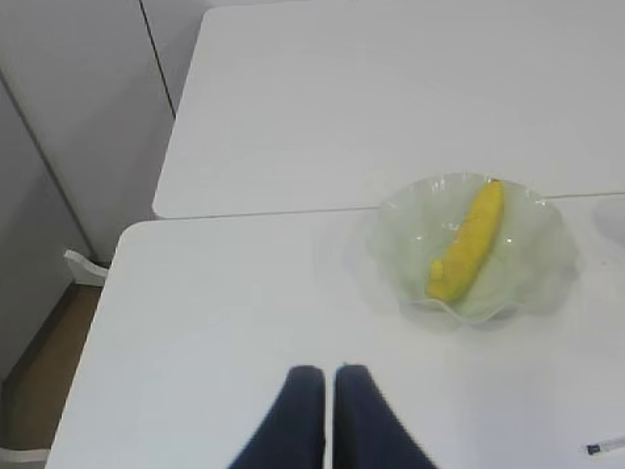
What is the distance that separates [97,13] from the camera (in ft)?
4.25

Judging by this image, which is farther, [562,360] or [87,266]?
[87,266]

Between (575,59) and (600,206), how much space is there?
1.108 feet

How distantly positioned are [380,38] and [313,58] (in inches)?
4.91

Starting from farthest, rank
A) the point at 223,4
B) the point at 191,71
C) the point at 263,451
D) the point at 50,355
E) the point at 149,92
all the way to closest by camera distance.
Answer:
the point at 50,355 → the point at 149,92 → the point at 223,4 → the point at 191,71 → the point at 263,451

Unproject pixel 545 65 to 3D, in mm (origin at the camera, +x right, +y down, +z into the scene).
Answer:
(364, -264, 1016)

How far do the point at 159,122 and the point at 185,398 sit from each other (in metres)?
0.96

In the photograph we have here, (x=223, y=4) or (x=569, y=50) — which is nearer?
(x=569, y=50)

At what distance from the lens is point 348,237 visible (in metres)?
0.79

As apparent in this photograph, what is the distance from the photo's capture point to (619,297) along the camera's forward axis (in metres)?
0.69

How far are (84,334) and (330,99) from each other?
1016 mm

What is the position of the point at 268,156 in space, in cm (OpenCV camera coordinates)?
(-6.3, -11.0, 92.1)

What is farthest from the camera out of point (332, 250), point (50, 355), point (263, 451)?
point (50, 355)

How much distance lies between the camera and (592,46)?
1039 millimetres

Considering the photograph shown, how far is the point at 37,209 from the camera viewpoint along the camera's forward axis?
1.56 m

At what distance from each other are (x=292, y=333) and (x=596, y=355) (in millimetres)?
309

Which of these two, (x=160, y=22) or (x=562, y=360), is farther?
(x=160, y=22)

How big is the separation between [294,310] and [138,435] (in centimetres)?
20.6

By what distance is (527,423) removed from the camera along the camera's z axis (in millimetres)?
596

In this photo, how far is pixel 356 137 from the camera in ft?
3.07

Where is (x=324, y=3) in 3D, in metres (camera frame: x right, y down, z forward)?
(0.024, -0.438, 1.235)

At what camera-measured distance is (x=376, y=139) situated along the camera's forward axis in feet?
3.04

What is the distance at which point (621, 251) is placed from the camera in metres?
0.73
